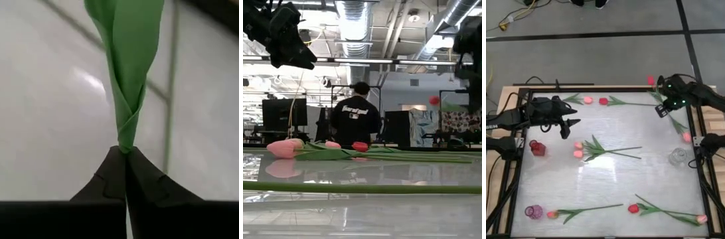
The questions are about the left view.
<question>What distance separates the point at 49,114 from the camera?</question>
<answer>21.8 centimetres</answer>
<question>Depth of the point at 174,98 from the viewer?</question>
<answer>22.0 centimetres</answer>
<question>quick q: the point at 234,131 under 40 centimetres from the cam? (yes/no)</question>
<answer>Yes</answer>
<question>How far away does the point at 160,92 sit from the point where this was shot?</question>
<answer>22.0 centimetres</answer>
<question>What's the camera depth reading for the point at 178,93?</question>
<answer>22.0 centimetres</answer>
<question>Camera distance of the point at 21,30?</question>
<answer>22.4 centimetres</answer>
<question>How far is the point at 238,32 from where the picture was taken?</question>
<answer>22.4 centimetres</answer>
